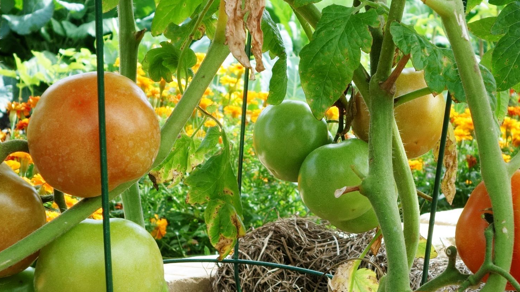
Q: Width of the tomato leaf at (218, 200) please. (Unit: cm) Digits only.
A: 3.6
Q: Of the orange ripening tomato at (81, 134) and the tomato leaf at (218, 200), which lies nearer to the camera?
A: orange ripening tomato
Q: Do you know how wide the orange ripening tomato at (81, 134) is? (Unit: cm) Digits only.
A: 6.8
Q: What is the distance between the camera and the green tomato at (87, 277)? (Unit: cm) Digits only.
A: 58.0
